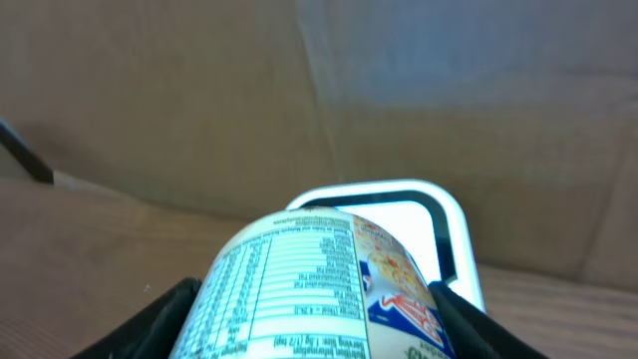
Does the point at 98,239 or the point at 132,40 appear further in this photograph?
the point at 98,239

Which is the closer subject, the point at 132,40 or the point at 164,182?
the point at 132,40

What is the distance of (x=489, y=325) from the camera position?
0.066m

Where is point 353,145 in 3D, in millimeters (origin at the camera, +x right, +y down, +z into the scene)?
(24, -21, 205)

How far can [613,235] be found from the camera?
167mm

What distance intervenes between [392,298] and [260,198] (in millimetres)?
233

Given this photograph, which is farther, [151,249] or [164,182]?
[164,182]

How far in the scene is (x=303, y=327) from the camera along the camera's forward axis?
58 mm

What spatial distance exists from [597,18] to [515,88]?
3.5cm

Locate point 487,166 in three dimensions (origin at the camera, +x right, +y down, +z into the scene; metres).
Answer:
(0.093, -0.007, 0.173)

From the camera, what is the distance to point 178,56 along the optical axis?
22.9 centimetres

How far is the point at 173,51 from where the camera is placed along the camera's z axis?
227mm

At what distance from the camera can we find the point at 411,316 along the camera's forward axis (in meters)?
0.066

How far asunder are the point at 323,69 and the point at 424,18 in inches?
2.33

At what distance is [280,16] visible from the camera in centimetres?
17.3

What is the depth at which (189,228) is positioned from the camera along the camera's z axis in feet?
1.040

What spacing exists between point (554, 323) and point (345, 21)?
19.3cm

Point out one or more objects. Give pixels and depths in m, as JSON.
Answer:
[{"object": "scanner", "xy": [445, 215], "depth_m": 0.138}, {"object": "can", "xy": [298, 289], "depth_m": 0.065}]
